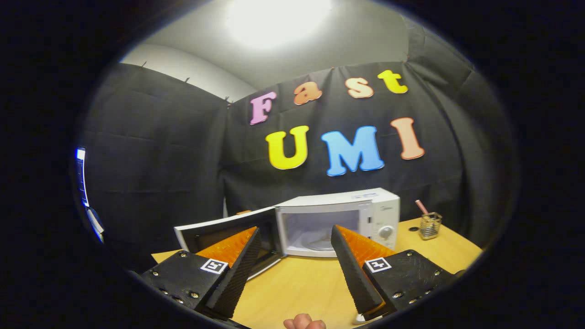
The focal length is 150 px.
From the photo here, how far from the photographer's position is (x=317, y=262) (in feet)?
1.41

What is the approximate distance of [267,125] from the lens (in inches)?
42.76

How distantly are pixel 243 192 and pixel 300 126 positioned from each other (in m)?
0.69

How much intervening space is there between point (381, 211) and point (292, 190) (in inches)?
25.85

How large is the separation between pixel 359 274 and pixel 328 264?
1.495ft

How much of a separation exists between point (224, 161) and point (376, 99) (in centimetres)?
130.0

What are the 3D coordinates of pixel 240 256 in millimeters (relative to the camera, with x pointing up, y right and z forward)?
(-70, -39, 84)

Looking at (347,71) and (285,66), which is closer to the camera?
(347,71)

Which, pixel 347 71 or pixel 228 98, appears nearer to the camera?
pixel 347 71

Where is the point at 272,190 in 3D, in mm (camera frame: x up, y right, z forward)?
(-155, -162, 1001)

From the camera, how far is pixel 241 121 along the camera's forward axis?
119.1cm

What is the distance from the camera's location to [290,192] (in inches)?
37.41

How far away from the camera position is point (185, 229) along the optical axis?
8.23 inches

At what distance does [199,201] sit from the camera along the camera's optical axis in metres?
0.91

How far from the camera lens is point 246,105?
121.0 centimetres

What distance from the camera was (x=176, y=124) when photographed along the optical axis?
30.83 inches

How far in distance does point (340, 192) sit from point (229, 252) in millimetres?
808

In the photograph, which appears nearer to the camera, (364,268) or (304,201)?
(364,268)

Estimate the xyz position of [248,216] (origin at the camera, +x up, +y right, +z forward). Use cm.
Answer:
(-14.3, -12.9, 37.4)

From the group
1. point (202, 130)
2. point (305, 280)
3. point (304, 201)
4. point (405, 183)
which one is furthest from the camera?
point (202, 130)

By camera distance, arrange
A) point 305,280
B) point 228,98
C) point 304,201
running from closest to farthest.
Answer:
point 305,280 → point 304,201 → point 228,98

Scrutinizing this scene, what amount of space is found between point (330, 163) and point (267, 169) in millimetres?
437

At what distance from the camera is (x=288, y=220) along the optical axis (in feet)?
1.76
